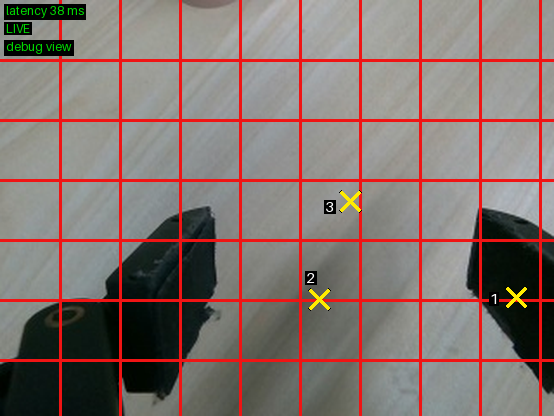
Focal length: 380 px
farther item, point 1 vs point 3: point 3
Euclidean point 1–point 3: 0.079 m
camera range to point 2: 0.143 m
